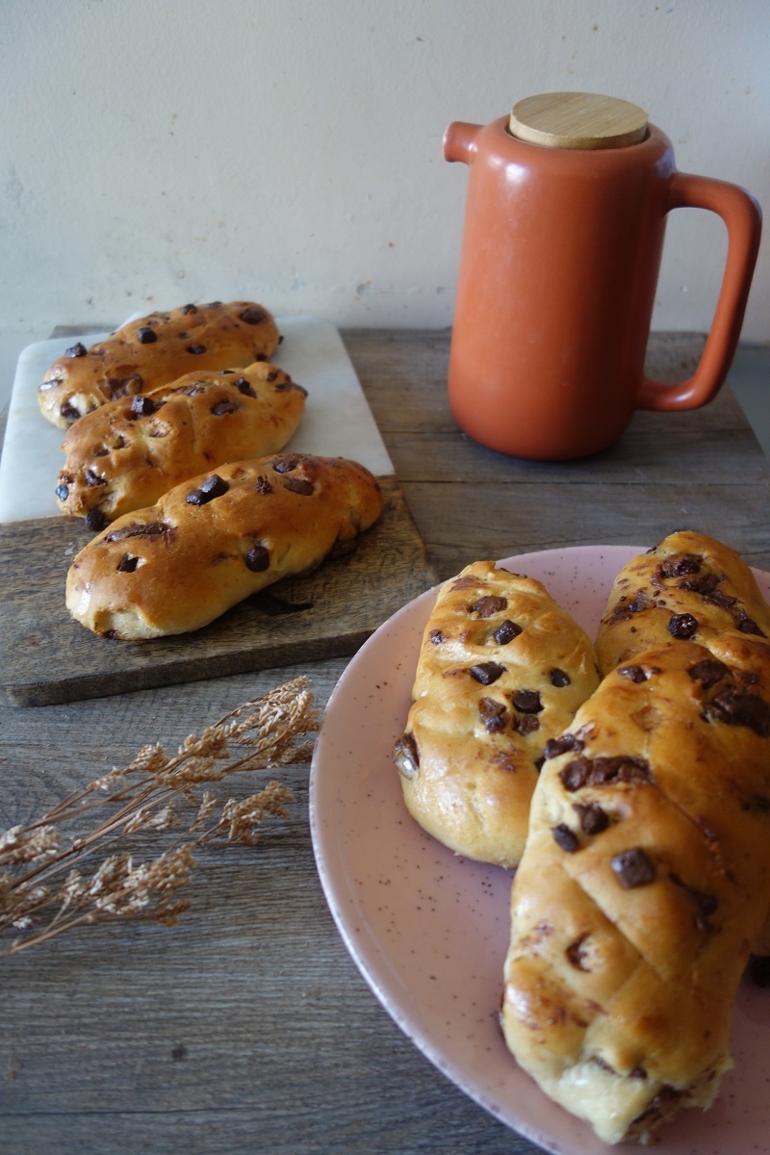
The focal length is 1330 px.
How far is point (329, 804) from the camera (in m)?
0.522
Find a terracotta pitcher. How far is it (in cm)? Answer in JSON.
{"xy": [575, 276], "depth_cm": 67.5}
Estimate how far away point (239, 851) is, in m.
0.548
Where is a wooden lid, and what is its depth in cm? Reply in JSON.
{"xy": [577, 121], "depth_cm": 66.3}
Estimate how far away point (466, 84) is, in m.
0.793
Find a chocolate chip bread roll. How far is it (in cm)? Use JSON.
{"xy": [219, 544], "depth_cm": 63.0}
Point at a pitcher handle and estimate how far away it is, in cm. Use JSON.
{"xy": [729, 293], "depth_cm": 68.6}
